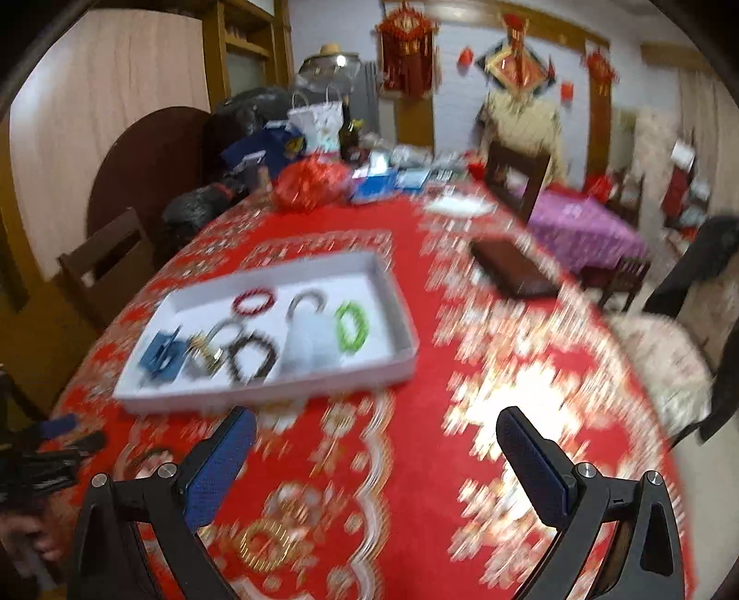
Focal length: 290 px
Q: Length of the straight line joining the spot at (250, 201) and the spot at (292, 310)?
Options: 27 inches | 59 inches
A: 27 inches
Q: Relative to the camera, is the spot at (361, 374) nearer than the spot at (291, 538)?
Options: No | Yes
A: No
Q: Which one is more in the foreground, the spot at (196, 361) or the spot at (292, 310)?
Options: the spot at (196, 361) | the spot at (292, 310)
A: the spot at (196, 361)
